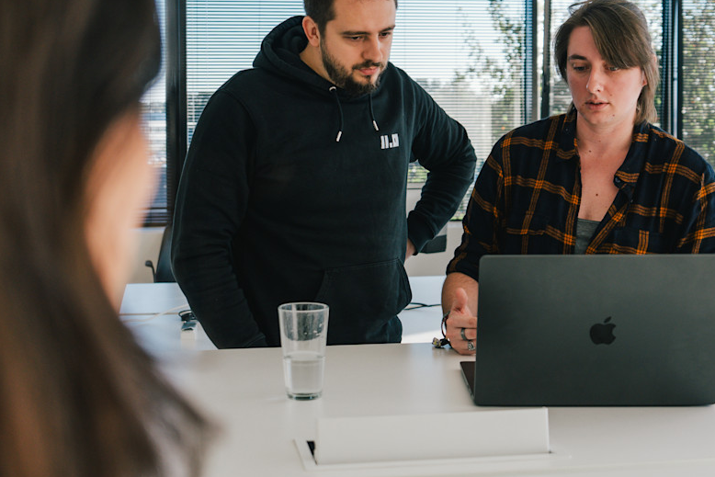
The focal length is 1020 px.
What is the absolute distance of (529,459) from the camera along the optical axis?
4.44ft

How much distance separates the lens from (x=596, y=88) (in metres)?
2.17

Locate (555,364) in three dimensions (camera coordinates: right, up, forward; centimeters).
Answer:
(31, -20, 158)

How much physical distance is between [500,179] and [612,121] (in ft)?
0.92

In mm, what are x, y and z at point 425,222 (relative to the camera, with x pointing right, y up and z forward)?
(189, 43, 2830)

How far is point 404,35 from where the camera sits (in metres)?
6.81

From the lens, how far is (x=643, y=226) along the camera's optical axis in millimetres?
2077

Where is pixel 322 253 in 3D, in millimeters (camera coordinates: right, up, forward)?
(-79, -34, 2411)

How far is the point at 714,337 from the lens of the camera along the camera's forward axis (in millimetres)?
1538

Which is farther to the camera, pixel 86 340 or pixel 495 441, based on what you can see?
pixel 495 441

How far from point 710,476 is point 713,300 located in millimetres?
340

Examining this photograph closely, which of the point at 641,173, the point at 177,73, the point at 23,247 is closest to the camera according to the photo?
the point at 23,247

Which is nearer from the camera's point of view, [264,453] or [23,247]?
[23,247]

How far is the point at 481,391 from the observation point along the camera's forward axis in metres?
1.62

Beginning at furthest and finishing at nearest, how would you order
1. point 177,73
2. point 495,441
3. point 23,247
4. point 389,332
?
point 177,73 > point 389,332 > point 495,441 > point 23,247

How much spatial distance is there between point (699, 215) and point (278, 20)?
4.98 m

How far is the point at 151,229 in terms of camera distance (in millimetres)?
6685

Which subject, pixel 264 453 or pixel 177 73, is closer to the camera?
pixel 264 453

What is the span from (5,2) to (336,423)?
40.3 inches

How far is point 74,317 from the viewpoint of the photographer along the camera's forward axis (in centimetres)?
41

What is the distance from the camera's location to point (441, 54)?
686 centimetres

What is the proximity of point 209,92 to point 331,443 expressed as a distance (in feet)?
18.6

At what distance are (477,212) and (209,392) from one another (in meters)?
0.76
